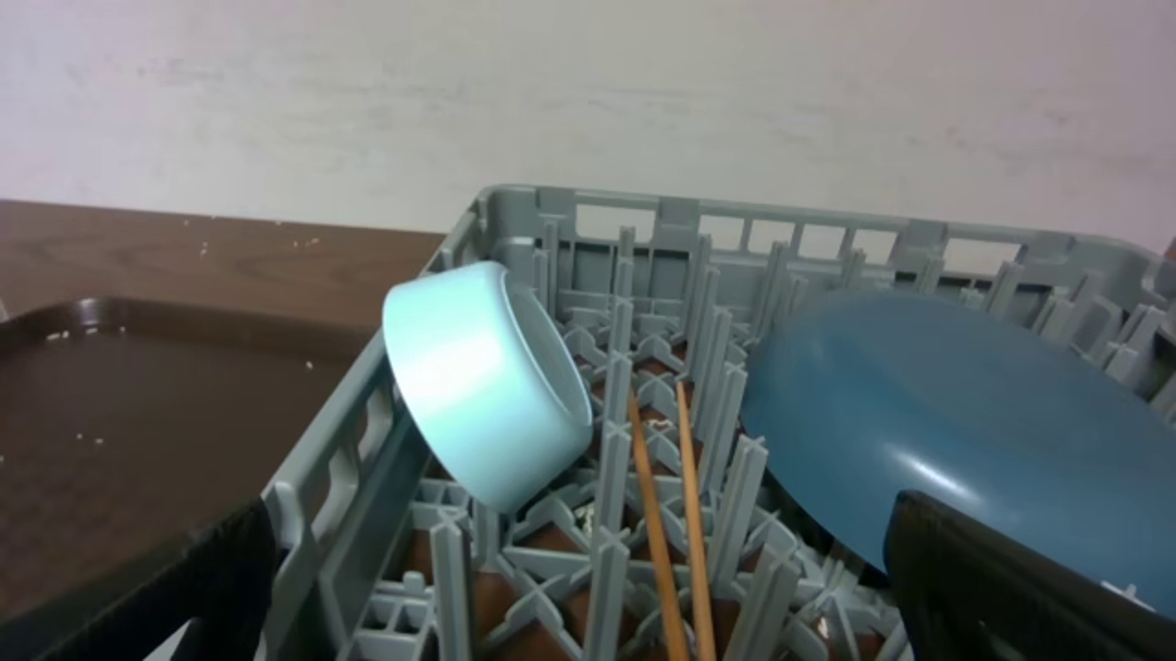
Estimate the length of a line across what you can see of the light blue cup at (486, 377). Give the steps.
Actual size ≈ 10.2 cm
Endpoints: (435, 275), (541, 487)
Size in pixels = √((541 − 435)² + (487 − 275)²) = 237 px
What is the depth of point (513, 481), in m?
0.240
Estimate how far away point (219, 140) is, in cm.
59.0
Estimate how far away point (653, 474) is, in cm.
32.2
